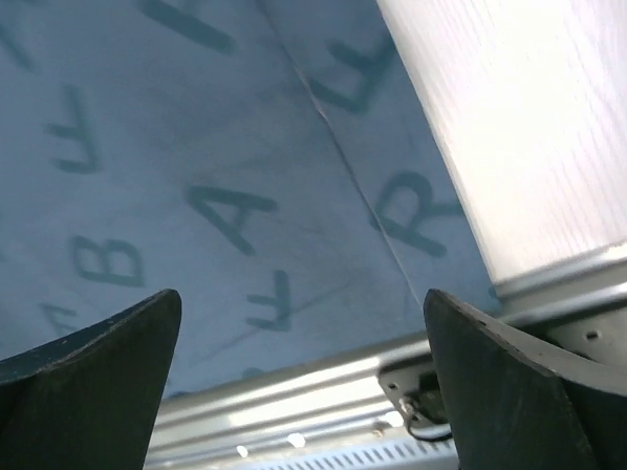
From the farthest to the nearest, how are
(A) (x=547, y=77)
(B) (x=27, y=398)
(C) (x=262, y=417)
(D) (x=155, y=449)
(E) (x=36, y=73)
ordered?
1. (D) (x=155, y=449)
2. (C) (x=262, y=417)
3. (E) (x=36, y=73)
4. (A) (x=547, y=77)
5. (B) (x=27, y=398)

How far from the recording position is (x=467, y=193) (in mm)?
236

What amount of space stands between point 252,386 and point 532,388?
32.1cm

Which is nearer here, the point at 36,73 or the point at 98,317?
the point at 36,73

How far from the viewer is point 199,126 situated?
244mm

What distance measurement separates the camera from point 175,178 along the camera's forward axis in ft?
0.873

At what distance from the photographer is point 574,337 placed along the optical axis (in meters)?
0.267

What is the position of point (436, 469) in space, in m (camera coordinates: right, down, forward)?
(0.113, 0.214, 0.371)

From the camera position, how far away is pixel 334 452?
0.386 meters

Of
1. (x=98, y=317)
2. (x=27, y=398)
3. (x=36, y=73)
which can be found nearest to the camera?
(x=27, y=398)

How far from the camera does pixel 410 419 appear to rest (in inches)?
13.12

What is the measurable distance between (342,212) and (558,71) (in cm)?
13.3

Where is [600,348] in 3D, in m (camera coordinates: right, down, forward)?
(0.188, 0.075, 0.267)

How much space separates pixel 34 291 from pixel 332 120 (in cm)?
30.0

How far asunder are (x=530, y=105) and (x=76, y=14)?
9.71 inches

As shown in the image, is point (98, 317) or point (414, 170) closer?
point (414, 170)

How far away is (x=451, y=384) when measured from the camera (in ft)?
0.402

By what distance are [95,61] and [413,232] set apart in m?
0.212

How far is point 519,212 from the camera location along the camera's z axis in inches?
9.32

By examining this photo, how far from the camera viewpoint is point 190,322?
33.5cm

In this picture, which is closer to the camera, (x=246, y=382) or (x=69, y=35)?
(x=69, y=35)

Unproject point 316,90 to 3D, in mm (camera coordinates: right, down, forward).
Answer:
(1, -78, 222)

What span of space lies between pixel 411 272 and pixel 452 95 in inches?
4.43
